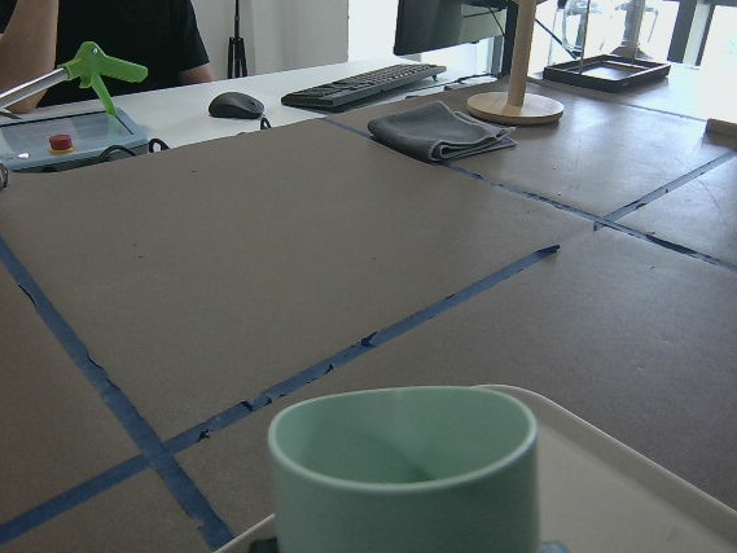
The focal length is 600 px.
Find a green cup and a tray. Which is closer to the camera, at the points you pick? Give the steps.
Green cup: pixel (409, 469), depth ≈ 17.0 cm
Tray: pixel (605, 73), depth ≈ 100.9 cm
Depths: 17.0 < 100.9
Answer: green cup
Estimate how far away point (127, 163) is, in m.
0.62
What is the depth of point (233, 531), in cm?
23.9
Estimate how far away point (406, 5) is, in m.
0.97
